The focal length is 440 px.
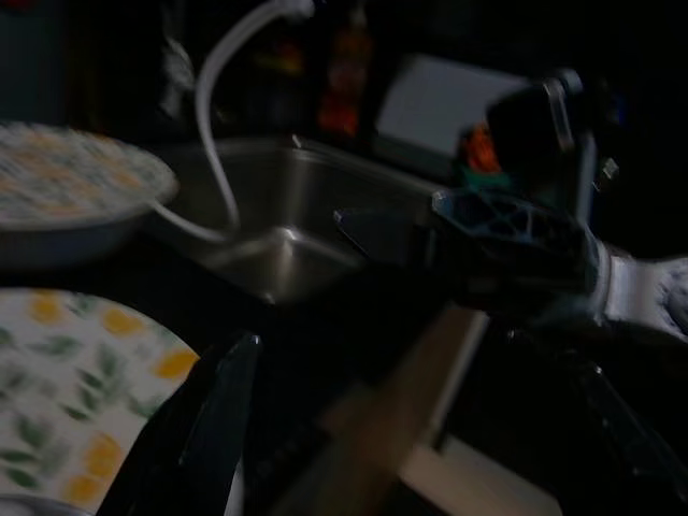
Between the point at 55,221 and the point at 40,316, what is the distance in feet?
0.205

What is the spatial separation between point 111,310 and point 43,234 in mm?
75

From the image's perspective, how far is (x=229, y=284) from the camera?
0.319m

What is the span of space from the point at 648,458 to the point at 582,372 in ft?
0.067

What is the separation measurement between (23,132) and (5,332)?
0.226 metres

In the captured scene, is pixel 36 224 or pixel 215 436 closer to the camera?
pixel 215 436

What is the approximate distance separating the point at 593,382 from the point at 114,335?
0.640 feet

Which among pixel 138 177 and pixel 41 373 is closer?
pixel 41 373

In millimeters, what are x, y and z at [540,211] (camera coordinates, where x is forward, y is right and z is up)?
(202, 89, 21)

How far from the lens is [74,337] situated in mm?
196

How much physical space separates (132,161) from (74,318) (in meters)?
0.175

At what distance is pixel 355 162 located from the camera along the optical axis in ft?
2.683

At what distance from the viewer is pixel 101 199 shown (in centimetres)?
27.8

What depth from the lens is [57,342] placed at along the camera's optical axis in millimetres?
193

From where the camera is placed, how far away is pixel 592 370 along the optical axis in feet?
0.279

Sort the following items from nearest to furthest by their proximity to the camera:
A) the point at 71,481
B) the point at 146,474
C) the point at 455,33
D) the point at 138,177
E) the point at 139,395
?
the point at 146,474 → the point at 71,481 → the point at 139,395 → the point at 138,177 → the point at 455,33

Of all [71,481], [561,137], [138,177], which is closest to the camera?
[71,481]

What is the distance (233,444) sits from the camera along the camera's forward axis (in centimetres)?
8.8

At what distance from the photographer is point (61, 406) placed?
0.171 meters

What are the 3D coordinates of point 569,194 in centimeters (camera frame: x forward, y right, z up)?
(22.9, 11.6, 3.3)

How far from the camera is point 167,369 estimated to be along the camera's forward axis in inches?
7.52

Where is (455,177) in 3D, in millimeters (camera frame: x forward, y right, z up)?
(778, 190, 139)

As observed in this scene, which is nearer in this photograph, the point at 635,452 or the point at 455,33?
the point at 635,452
